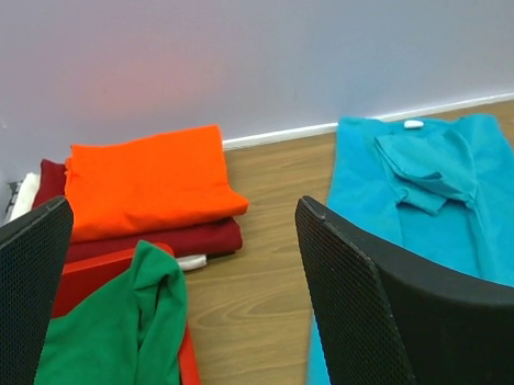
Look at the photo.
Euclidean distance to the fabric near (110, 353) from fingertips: 30.5 cm
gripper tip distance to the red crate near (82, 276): 33.9 cm
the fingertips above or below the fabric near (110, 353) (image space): above
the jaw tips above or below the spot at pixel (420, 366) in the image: above
